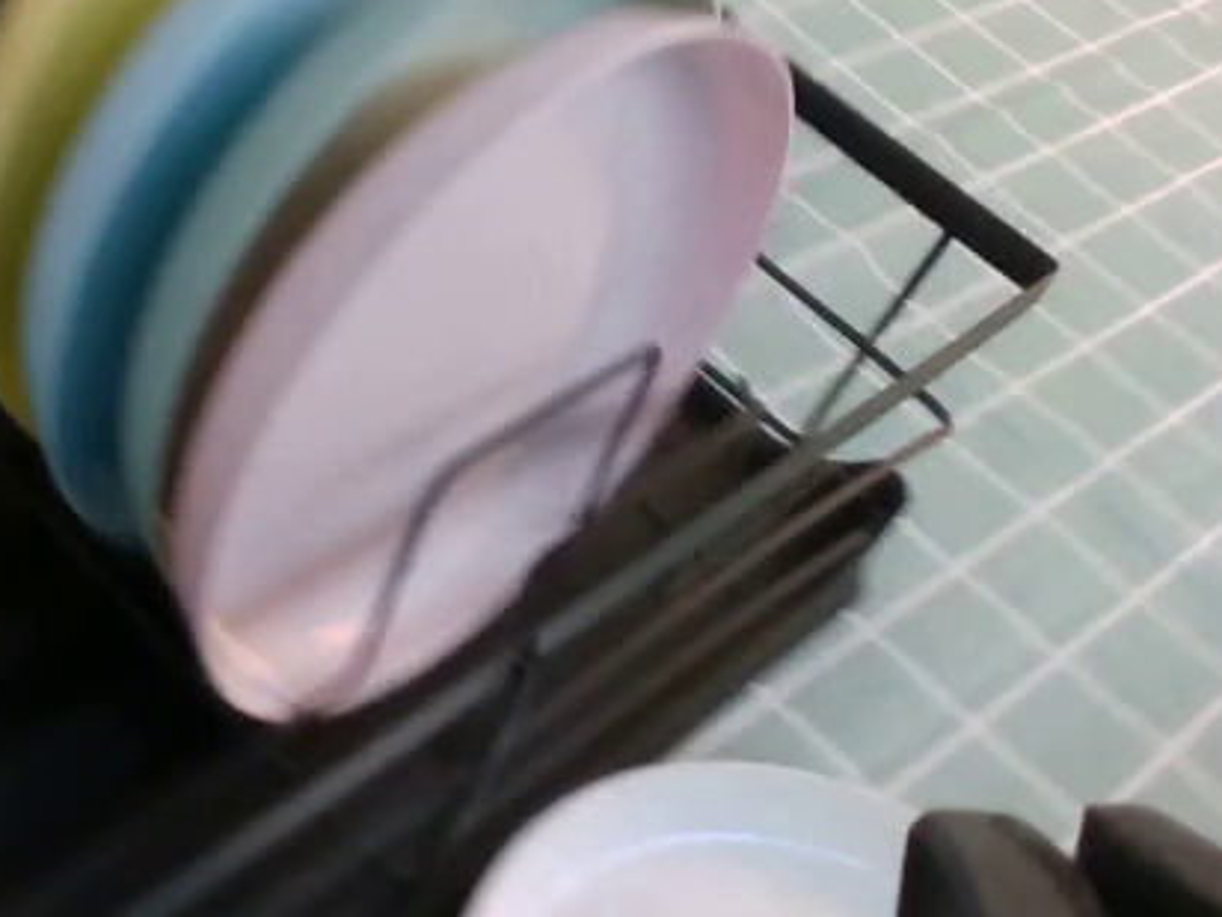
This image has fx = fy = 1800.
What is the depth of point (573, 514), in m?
0.490
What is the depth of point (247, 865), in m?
0.426
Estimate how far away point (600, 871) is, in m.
0.461
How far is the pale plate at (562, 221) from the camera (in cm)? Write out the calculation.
Real span ≈ 17.5 cm
Opposite edges: (205, 666), (735, 30)
Apparent span = √((735 - 205)² + (666 - 30)²) = 828 px
Depth = focal length × real span / apparent span = 1800 × 17.5 / 828 = 38.0 cm
